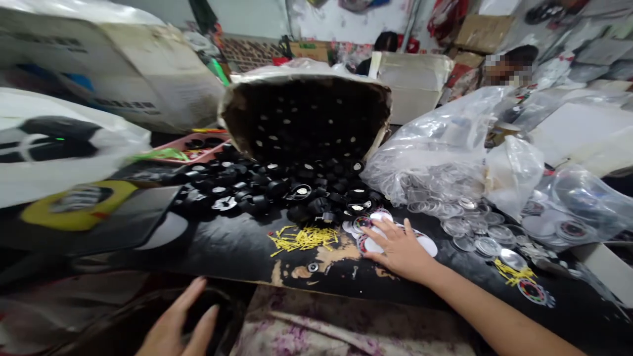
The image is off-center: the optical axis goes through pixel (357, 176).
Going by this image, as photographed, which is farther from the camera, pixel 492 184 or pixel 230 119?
pixel 492 184

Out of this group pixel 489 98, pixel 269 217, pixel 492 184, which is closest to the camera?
pixel 489 98

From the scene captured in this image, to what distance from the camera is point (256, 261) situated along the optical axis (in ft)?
0.957

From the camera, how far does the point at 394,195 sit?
385 millimetres

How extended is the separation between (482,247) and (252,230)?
507 millimetres

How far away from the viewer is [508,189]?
0.365 meters

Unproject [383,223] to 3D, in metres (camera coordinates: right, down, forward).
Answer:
(0.058, 0.139, 0.353)

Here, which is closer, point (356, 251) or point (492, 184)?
point (356, 251)

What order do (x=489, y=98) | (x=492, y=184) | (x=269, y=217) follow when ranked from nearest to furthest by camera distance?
(x=489, y=98) → (x=269, y=217) → (x=492, y=184)

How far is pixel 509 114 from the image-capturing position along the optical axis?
100.5 centimetres

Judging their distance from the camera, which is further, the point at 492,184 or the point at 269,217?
the point at 492,184

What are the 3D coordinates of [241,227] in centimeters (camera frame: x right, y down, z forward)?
(-24.9, 14.6, 34.2)

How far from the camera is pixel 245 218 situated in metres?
0.361

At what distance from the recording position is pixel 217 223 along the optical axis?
34.8 centimetres

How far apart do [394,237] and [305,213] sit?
0.197m

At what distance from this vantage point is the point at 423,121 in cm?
33.5

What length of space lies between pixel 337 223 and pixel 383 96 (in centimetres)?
40.2

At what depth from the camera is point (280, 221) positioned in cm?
36.2

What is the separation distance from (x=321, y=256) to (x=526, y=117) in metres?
1.295

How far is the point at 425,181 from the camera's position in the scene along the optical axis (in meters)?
0.455

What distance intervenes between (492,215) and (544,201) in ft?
0.386

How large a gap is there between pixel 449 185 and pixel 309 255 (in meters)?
0.411

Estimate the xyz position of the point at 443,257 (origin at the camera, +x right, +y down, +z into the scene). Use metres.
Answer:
(0.182, 0.225, 0.333)
